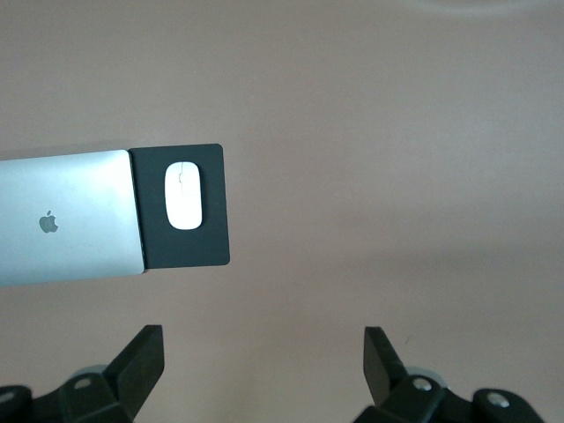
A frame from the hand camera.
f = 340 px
in this photo, which way does the white mouse have to slide to end up at the laptop: right or left?
[A] left [B] right
-> [A] left
Does the white mouse measure under 4 cm across?
[A] Yes [B] No
-> [B] No
